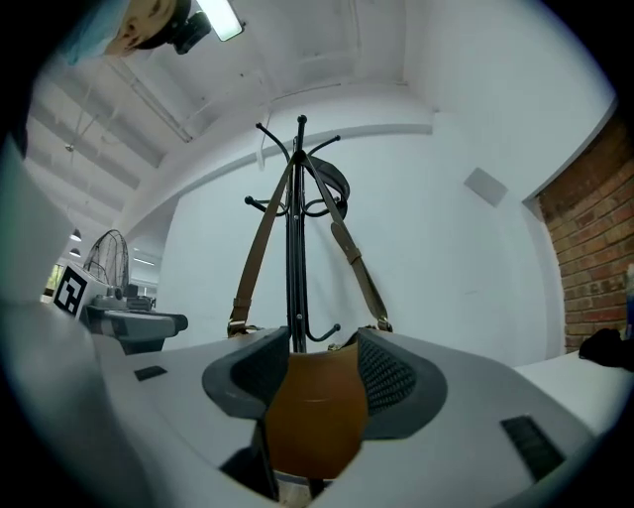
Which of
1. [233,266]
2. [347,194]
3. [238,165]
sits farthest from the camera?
[238,165]

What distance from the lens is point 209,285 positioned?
0.745m

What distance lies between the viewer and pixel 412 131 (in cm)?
78.8

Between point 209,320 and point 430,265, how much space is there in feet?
3.718

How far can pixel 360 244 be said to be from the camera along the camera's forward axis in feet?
2.108

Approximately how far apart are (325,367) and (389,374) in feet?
0.472

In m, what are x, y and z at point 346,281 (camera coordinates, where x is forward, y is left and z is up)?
(0.609, -0.110, -0.113)

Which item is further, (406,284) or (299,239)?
(406,284)

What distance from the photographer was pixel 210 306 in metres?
0.705

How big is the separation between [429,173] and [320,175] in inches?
28.25

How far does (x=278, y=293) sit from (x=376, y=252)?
0.465 meters

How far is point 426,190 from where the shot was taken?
2.132 ft

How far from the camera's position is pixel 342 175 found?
0.411 meters

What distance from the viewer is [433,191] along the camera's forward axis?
63.9 cm

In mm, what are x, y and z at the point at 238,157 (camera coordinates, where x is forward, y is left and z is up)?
(994, 652, 775)

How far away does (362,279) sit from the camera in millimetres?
220

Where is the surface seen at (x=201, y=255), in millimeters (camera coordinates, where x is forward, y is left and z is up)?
(829, 768, -10)

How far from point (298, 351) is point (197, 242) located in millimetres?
1035

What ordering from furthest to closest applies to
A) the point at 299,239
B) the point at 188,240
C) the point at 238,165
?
1. the point at 238,165
2. the point at 188,240
3. the point at 299,239

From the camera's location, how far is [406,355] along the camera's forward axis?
0.208 ft

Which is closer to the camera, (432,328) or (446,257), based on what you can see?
(432,328)

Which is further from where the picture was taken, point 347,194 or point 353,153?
point 353,153

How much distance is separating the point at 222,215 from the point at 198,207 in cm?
37.1
